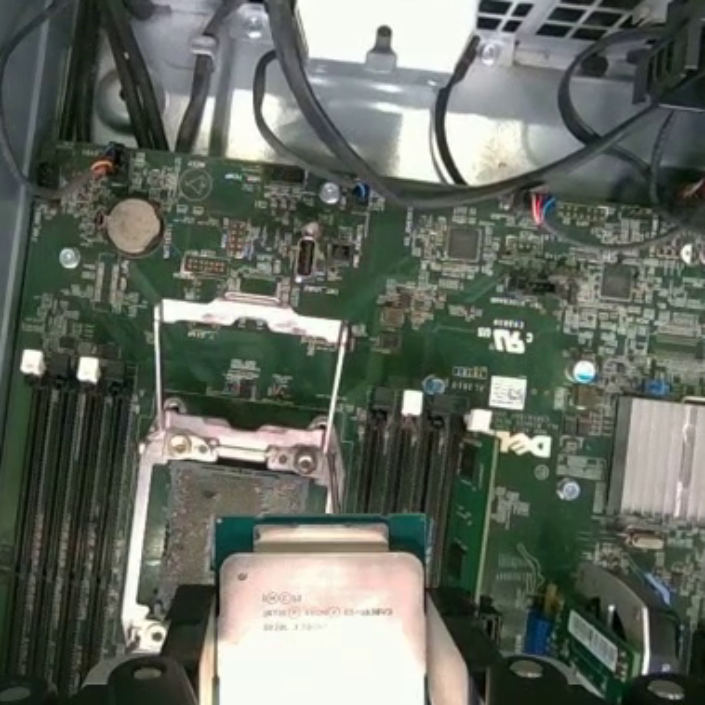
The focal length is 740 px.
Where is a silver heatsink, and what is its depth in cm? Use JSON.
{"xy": [681, 454], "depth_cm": 25.9}
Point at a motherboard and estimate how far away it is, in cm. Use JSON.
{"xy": [252, 339], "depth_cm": 27.5}
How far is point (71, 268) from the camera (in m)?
0.278
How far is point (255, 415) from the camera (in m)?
0.275
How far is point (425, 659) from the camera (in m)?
0.151
